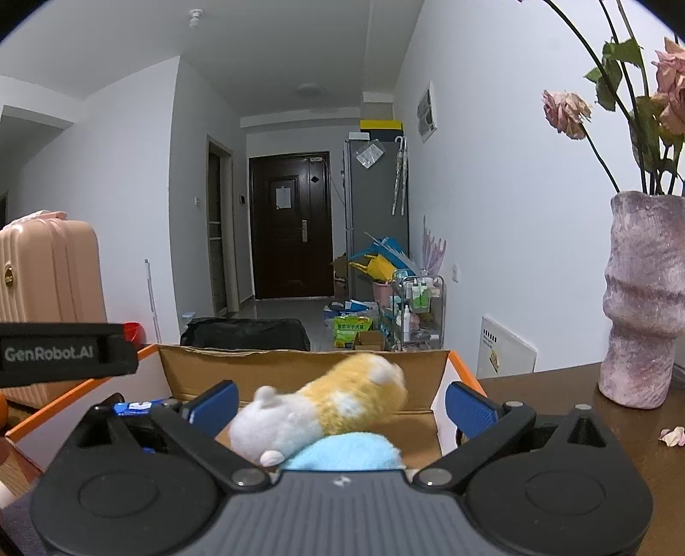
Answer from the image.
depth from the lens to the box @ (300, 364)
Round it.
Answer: Approx. 0.3 meters
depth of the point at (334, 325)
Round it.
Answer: Approx. 2.6 meters
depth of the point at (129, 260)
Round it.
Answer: Approx. 2.3 meters
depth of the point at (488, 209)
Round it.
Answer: Approx. 1.1 meters
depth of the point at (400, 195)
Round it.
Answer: Approx. 2.7 meters
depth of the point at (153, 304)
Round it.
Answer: Approx. 2.4 meters
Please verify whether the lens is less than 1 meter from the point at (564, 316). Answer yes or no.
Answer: Yes
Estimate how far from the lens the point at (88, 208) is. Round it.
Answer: Approx. 2.2 meters
